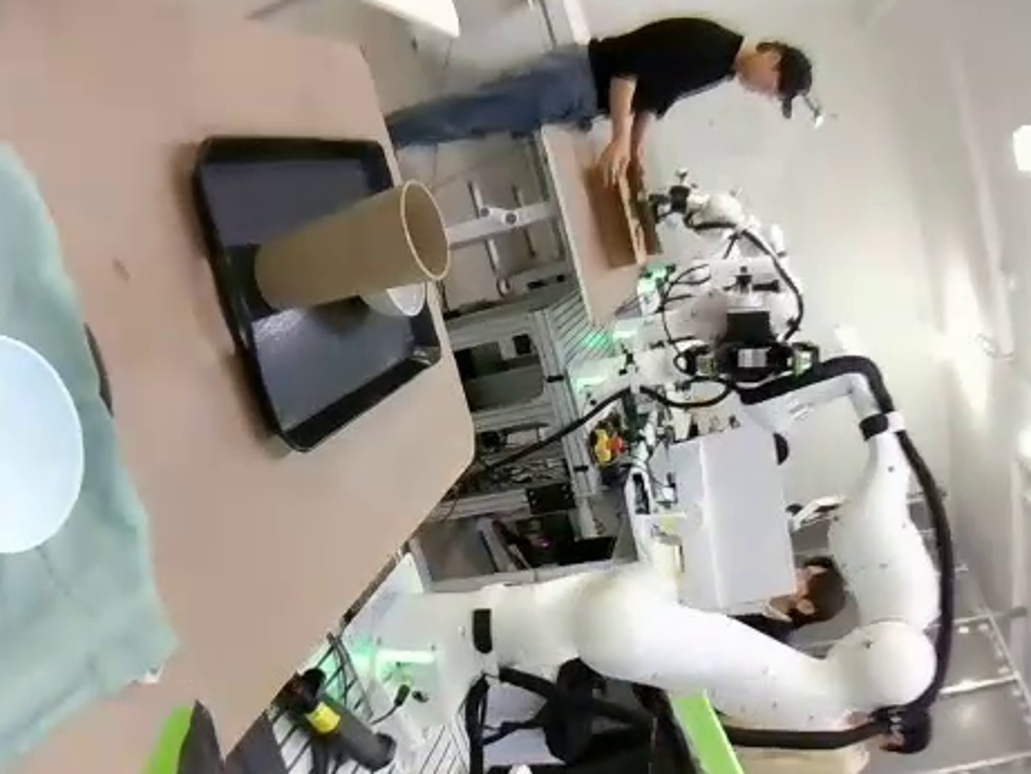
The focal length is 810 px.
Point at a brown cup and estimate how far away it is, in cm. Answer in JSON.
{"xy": [385, 240], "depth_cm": 62.9}
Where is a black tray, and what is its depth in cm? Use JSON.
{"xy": [325, 363], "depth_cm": 79.1}
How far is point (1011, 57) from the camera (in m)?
2.651
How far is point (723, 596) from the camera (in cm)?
250.0
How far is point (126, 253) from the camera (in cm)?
54.2
